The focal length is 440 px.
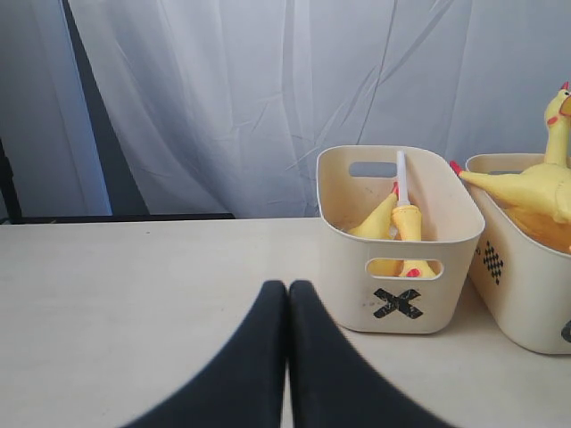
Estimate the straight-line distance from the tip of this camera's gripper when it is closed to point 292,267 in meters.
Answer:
0.512

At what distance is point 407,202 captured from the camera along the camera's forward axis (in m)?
0.609

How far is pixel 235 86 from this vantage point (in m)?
0.791

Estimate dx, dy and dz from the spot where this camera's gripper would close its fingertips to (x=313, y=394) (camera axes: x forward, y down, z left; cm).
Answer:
(-5.2, -0.1, -0.3)

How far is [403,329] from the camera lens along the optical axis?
51.1 centimetres

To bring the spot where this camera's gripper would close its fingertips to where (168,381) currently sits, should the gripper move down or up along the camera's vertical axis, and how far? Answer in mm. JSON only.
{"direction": "down", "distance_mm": 163}

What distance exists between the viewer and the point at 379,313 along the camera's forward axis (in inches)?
19.58

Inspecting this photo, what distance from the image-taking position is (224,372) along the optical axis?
74 millimetres

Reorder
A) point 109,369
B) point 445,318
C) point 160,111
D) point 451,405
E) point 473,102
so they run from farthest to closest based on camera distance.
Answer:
point 160,111 > point 473,102 > point 445,318 > point 109,369 > point 451,405

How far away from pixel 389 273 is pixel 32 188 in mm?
939

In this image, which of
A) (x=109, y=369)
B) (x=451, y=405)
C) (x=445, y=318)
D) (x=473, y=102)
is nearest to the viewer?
(x=451, y=405)

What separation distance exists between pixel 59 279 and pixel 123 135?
0.412 meters

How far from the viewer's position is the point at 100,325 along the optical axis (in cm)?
53.2

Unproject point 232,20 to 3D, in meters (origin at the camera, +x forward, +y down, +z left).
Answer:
(0.732, -0.290, 0.086)

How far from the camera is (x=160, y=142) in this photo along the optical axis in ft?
3.080

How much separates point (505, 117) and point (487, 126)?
0.032 metres

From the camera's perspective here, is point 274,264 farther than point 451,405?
Yes

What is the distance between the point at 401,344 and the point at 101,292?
38.6 centimetres

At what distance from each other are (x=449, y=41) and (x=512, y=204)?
324 mm

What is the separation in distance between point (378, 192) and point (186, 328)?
1.132ft

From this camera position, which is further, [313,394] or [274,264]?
[274,264]

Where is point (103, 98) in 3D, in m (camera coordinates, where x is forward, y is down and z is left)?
(0.893, -0.195, 0.364)

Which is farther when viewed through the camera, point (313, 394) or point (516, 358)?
point (516, 358)

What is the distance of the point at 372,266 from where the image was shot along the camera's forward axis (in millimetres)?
504

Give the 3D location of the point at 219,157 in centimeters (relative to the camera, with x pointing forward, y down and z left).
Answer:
(88.2, -7.6, 13.1)

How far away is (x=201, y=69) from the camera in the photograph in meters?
0.784

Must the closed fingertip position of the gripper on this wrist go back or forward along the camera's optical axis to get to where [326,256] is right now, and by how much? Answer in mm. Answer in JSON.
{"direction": "forward", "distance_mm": 376}
